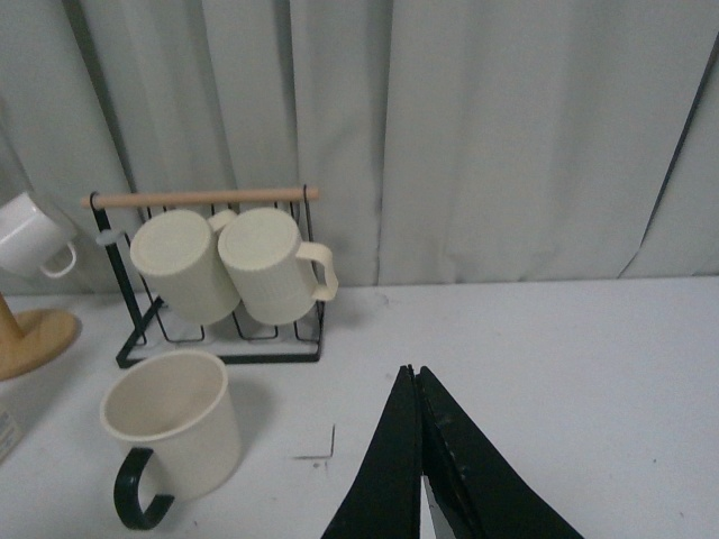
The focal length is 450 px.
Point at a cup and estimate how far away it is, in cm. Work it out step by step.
Position in the image: (169, 412)
Opposite edges: (155, 356), (182, 500)
Span in pixels = √((182 − 155)² + (500 − 356)²) = 147 px
Actual span ≈ 11.7 cm
Distance from the camera = focal length × actual span / span in pixels = 450 × 11.7 / 147 = 35.8 cm
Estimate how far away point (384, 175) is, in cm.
50.1
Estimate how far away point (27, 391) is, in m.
0.469
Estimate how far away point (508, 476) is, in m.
0.065
